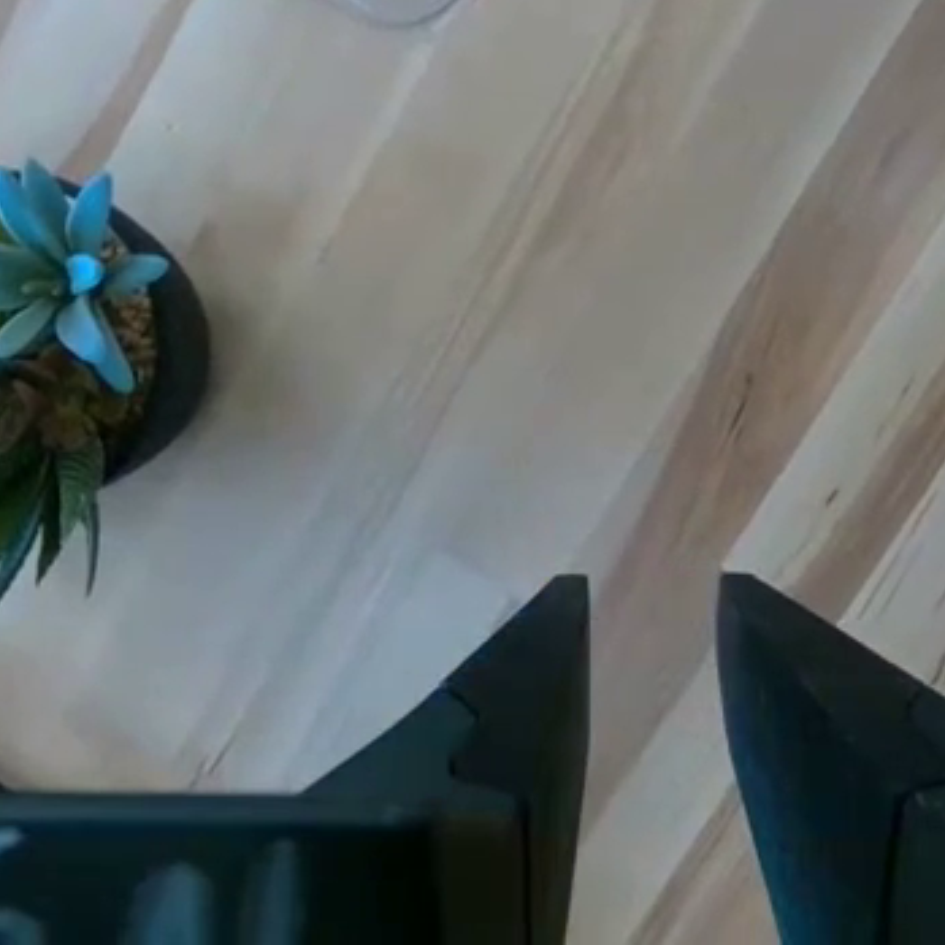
Input: Identify whether the plant seen at <39, 277> is left or right of the gripper in the image.
Output: Left.
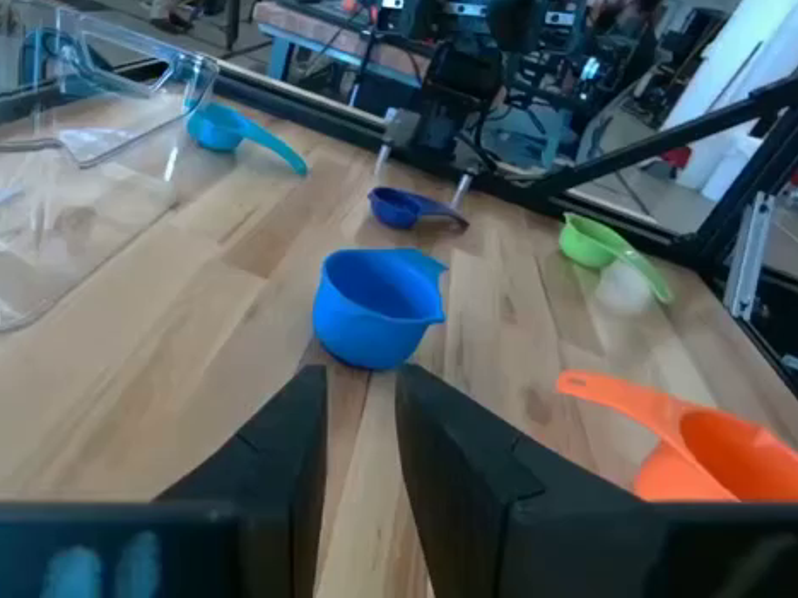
Input: Identify whether the orange plastic measuring cup seen at <740, 472> is left or right of the gripper in the image.
Output: Right.
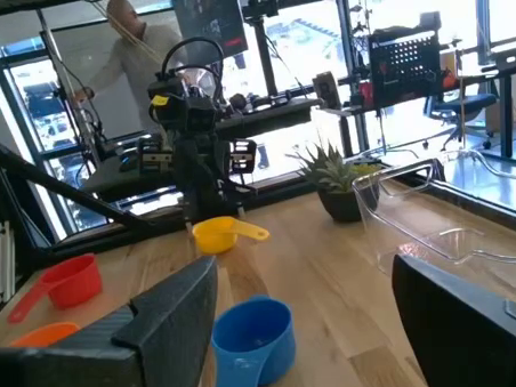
Input: Identify whether the blue cup seen at <252, 338> is left or right of the gripper in the image.
Output: Left.
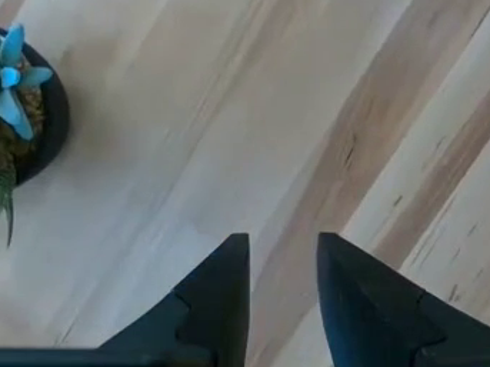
Input: Identify whether the dark pot seen at <57, 119> is left or right of the gripper in the image.
Output: Left.
